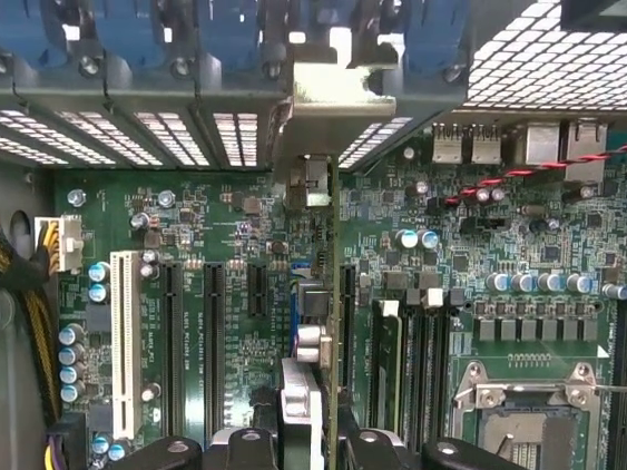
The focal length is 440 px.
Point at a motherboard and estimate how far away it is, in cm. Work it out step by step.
Position in the image: (473, 295)
Opposite edges: (59, 290), (616, 322)
Size in pixels = √((616 − 59)² + (322 − 290)²) = 558 px
Physical size ≈ 27.4 cm
Distance from the camera = focal length × physical size / size in pixels = 440 × 27.4 / 558 = 21.6 cm
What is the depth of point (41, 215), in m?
0.204
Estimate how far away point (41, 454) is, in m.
0.205
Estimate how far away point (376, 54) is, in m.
0.097
